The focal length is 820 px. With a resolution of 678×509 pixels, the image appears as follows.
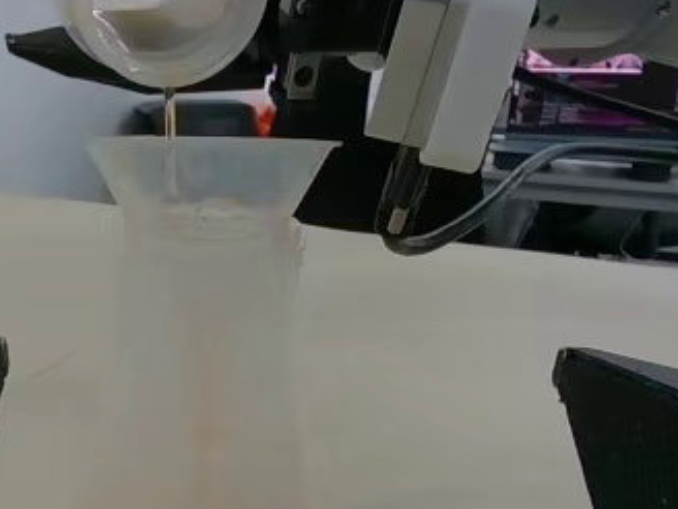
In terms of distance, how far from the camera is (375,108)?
0.196 m

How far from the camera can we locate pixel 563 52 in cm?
29.7

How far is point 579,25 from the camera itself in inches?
11.18

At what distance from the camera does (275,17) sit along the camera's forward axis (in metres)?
0.228

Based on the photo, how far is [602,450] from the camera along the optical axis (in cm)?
9.6

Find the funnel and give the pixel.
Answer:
(209,172)

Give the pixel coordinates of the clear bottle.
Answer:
[201, 423]

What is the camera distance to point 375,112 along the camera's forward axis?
0.197m

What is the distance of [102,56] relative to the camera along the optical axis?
0.215m

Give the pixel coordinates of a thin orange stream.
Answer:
[168,118]
